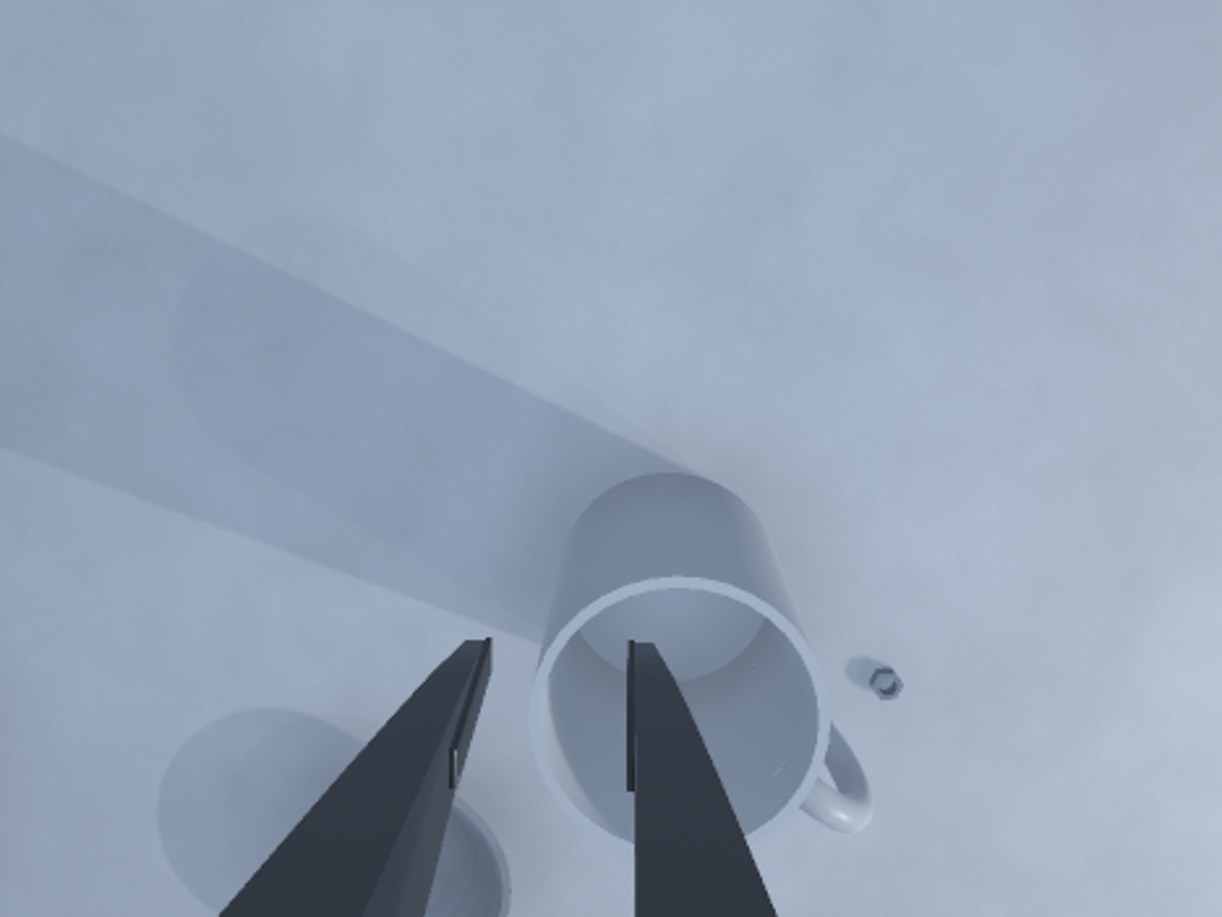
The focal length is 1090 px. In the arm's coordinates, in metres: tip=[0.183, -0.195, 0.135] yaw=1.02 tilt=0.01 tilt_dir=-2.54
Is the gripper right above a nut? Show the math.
Nut: at (891, 691)
Going straight down, the gripper lands at: (604, 392)
Offset right in the picture ~ 0.103 m
Offset up in the picture ~ -0.106 m
Picture right, in the arm's axes = (cos(yaw), sin(yaw)) = (cos(1.02), sin(1.02)) = (0.523, 0.852)
Picture up, in the arm's axes = (-sin(yaw), cos(yaw)) = (-0.852, 0.523)
Move = offset right * picture right + offset up * picture up = 0.103 * (0.523, 0.852) + (-0.106) * (-0.852, 0.523) = (0.144, 0.032) m
New position = tip + move = (0.183, -0.195) + (0.144, 0.032) = (0.327, -0.163) m
Distance to move = sqrt(0.144**2 + 0.032**2) = 0.148 m
Lined up (within 0.02 m)? 0.148 >= 0.02, so no
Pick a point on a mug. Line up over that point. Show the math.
Mug: at (706, 654)
Going straight down, the gripper lands at: (604, 392)
Offset right in the picture ~ 0.036 m
Offset up in the picture ~ -0.094 m
Picture right, in the arm's axes = (cos(yaw), sin(yaw)) = (cos(1.02), sin(1.02)) = (0.523, 0.852)
Picture up, in the arm's axes = (-sin(yaw), cos(yaw)) = (-0.852, 0.523)
Move = offset right * picture right + offset up * picture up = 0.036 * (0.523, 0.852) + (-0.094) * (-0.852, 0.523) = (0.099, -0.018) m
New position = tip + move = (0.183, -0.195) + (0.099, -0.018) = (0.282, -0.213) m
Distance to move = sqrt(0.099**2 + (-0.018)**2) = 0.101 m
Lined up already (within 0.02 m)? 0.101 >= 0.02, so no
